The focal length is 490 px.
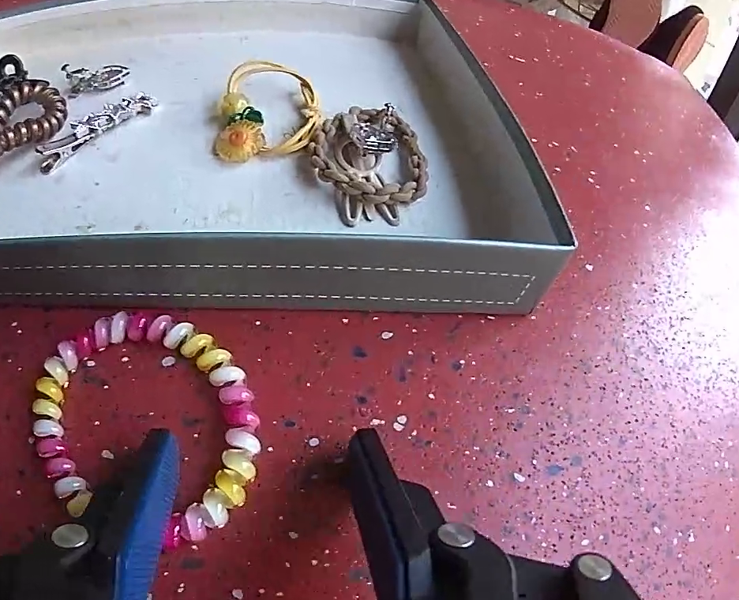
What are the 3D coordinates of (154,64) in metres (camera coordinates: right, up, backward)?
(-0.109, 0.130, -0.221)

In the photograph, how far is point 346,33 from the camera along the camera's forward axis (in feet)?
0.882

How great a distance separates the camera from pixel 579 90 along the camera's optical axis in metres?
0.294

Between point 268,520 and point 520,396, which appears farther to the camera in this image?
point 520,396

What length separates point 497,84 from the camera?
0.884ft

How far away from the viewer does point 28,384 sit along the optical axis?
119 millimetres

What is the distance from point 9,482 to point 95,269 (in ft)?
0.222

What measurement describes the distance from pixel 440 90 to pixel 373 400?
17.4 centimetres

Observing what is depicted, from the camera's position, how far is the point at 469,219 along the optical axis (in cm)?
18.6

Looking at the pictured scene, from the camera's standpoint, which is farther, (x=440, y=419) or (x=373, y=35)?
(x=373, y=35)

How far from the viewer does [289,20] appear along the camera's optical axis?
257 millimetres

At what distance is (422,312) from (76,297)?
11.0 cm

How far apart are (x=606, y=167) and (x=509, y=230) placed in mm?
114

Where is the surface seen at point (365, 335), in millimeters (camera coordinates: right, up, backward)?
(-1, -11, -152)

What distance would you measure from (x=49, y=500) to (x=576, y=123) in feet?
1.023

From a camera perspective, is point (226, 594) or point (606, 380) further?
point (606, 380)

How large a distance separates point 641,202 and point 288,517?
0.758 ft

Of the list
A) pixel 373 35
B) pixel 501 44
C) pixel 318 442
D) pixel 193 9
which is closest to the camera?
pixel 318 442

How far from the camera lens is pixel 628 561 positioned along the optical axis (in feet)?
0.406

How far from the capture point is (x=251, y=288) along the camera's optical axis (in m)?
0.138

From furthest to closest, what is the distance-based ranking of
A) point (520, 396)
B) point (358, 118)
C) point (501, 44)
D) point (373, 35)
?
point (501, 44) → point (373, 35) → point (358, 118) → point (520, 396)

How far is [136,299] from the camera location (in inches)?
5.32

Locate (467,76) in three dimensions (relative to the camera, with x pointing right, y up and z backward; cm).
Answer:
(5.1, 10.5, -21.3)
